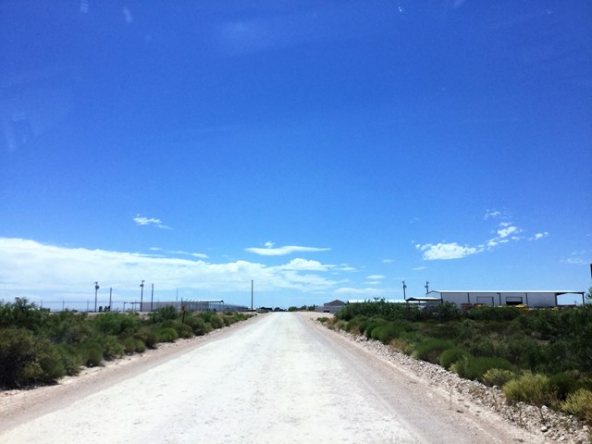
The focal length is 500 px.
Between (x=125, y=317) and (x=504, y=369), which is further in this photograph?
(x=125, y=317)

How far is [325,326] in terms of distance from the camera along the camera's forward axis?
203 feet

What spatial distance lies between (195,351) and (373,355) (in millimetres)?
9090

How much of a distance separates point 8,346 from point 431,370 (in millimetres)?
14025

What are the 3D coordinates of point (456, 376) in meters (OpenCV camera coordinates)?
(5.32, 5.10, 16.55)

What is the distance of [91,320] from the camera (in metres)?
30.4

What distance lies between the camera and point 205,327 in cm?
4619

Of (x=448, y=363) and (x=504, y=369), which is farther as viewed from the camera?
(x=448, y=363)

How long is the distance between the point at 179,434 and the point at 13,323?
17.3 metres

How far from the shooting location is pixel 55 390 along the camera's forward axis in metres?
13.8

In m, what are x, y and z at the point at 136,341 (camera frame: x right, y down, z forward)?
(-8.52, 6.40, 26.67)

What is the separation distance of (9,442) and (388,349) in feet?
74.7

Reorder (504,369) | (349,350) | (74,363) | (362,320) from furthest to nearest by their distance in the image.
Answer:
(362,320), (349,350), (74,363), (504,369)

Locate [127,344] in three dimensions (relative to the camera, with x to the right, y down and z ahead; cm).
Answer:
(-868, 630, 2567)

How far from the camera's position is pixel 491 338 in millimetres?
32000

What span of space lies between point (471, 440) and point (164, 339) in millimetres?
28234

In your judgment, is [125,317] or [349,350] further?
[125,317]

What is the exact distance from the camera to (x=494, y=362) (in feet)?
50.0

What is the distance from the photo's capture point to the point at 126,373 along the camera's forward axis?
17.4 metres

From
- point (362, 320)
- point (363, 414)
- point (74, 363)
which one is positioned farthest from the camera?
point (362, 320)

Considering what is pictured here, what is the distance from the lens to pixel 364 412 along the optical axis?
34.4 ft

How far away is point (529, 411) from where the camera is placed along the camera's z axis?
34.6 feet

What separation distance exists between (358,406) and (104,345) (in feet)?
50.4
